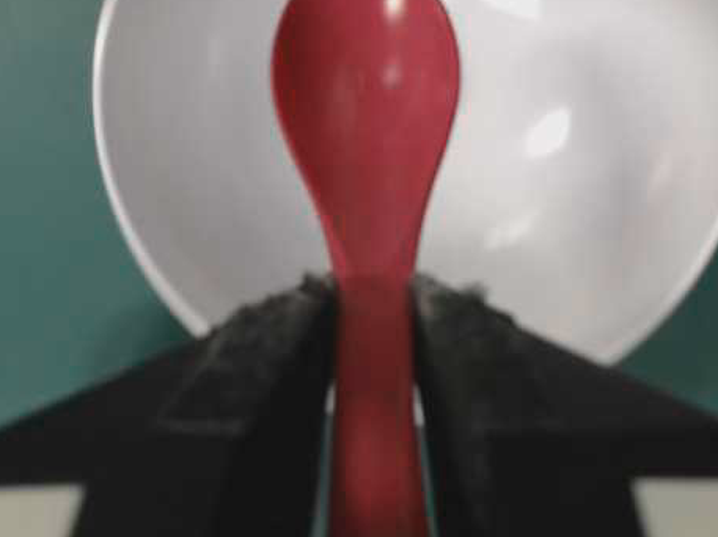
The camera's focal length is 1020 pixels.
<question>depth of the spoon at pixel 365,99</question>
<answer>0.174 m</answer>
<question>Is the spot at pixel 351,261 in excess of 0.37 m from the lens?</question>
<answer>no</answer>
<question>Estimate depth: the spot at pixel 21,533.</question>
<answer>0.073 m</answer>
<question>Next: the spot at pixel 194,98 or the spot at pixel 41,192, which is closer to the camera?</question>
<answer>the spot at pixel 194,98</answer>
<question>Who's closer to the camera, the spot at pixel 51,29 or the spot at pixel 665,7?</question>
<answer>the spot at pixel 665,7</answer>
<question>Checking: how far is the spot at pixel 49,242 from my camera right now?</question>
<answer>0.324 m</answer>
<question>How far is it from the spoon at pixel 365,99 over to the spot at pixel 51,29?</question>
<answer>0.171 m</answer>
